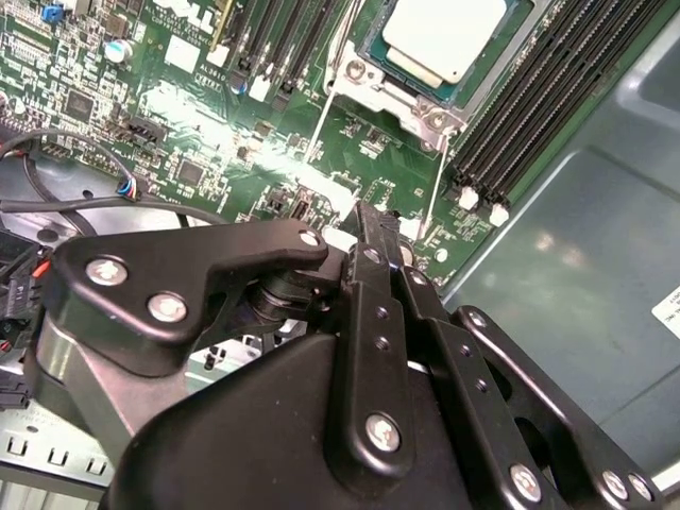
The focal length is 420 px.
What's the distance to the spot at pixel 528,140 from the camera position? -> around 8.4 inches
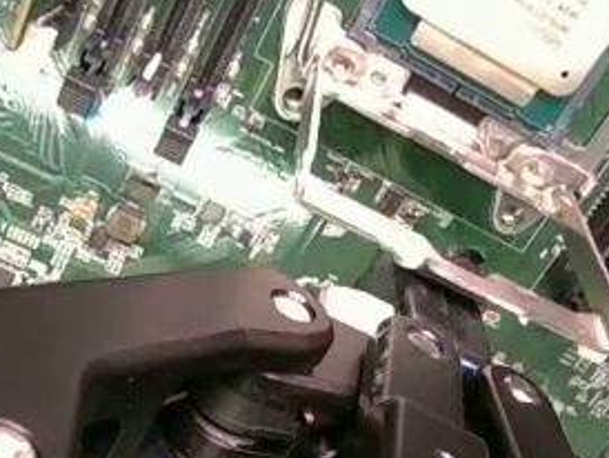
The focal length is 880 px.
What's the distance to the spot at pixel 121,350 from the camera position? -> around 3.5 inches
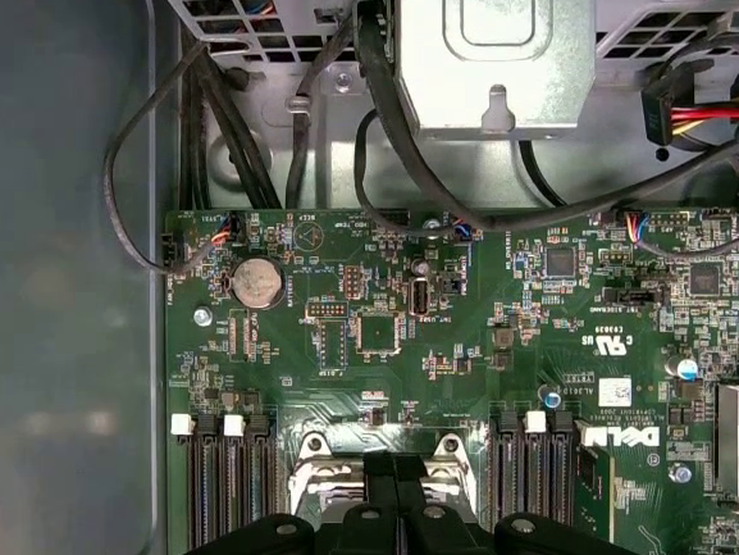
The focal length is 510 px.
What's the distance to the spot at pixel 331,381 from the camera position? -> around 8.2 inches
